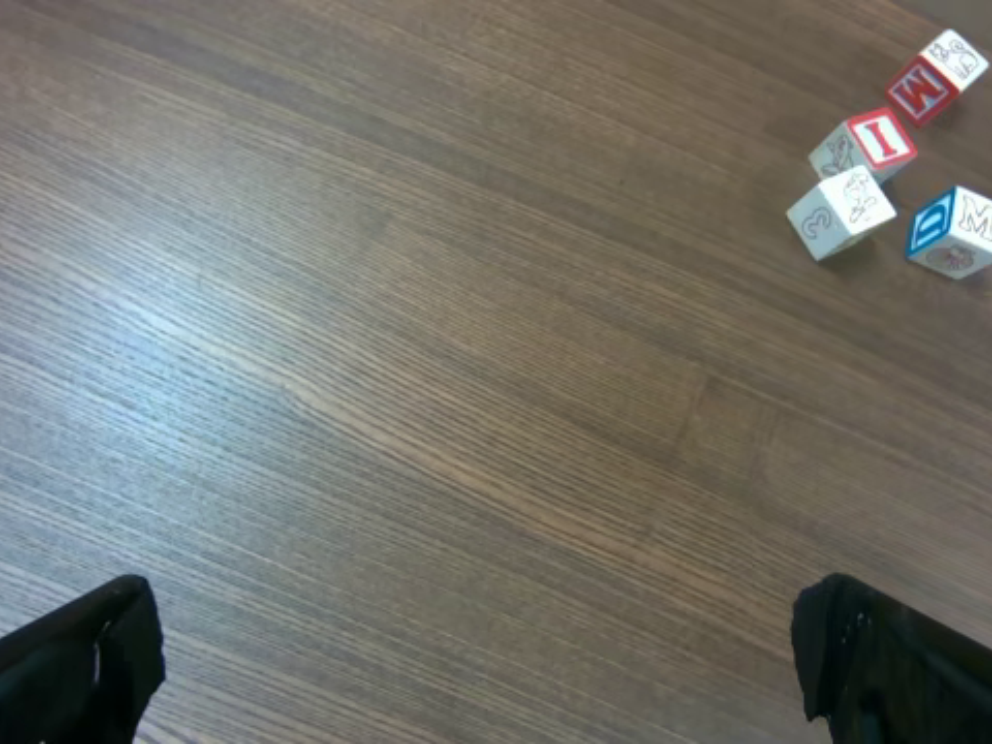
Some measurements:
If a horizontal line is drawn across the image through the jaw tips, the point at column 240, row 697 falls below it.
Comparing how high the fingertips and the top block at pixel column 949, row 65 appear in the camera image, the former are lower.
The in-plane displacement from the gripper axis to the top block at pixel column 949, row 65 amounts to 246 millimeters to the right and 64 millimeters up.
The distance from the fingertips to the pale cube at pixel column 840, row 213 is 297 millimeters.
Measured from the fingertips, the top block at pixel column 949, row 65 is 409 millimeters away.
